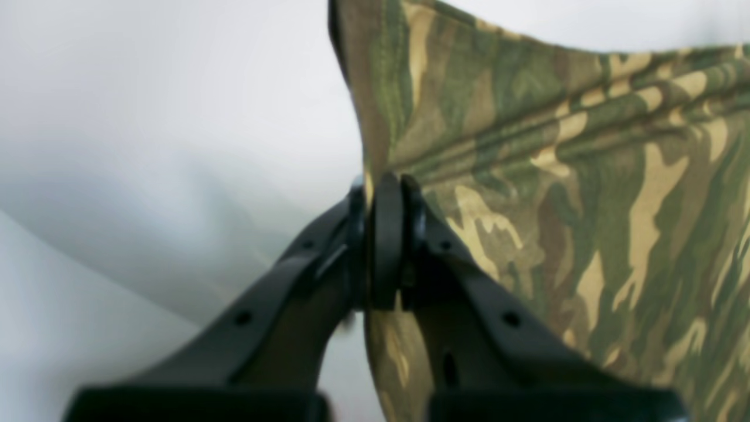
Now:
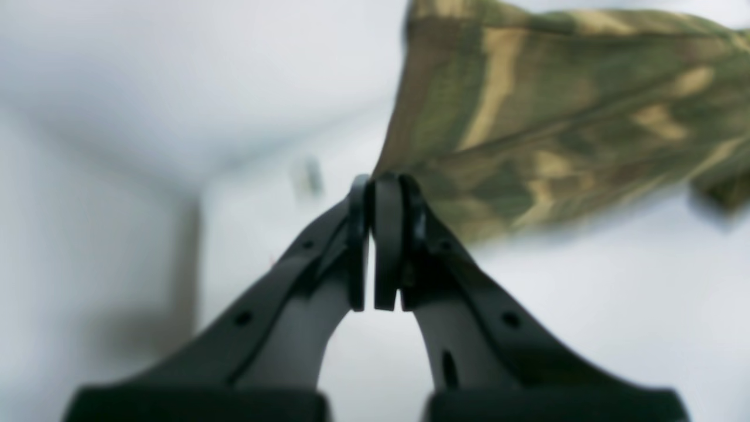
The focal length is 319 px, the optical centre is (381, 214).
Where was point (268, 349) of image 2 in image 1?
on the gripper
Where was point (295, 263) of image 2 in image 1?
on the gripper
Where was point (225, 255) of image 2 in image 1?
hidden
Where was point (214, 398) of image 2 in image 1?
on the gripper
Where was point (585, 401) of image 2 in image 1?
on the gripper
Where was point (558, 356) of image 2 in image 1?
on the gripper
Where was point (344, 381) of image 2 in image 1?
out of view
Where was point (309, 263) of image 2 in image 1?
on the gripper
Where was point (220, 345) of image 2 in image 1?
on the gripper
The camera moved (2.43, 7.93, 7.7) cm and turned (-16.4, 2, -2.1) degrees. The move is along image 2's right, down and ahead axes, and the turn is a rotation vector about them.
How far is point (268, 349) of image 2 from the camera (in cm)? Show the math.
Same point in image 1: it moves with the camera, so can't triangulate
Depth ≈ 5.9 cm
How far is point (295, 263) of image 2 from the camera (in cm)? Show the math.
Same point in image 1: it moves with the camera, so can't triangulate
Depth ≈ 7.8 cm
